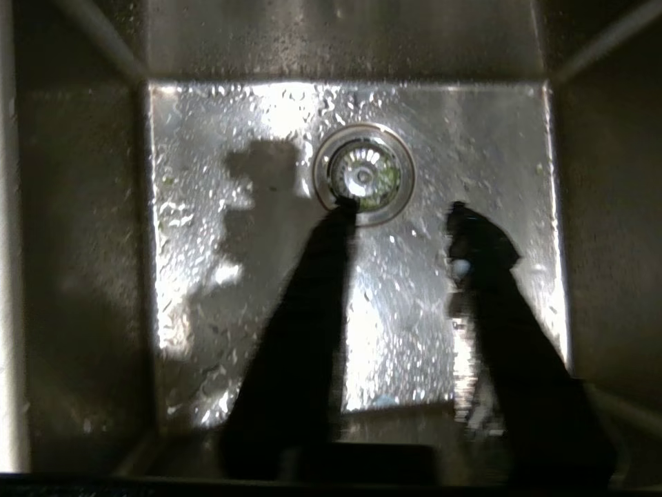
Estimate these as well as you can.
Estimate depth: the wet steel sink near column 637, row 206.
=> 0.417 m
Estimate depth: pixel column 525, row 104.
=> 0.529 m
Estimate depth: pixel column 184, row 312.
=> 0.485 m
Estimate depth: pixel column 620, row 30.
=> 0.403 m
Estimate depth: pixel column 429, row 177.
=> 0.531 m
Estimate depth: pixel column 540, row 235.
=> 0.534 m
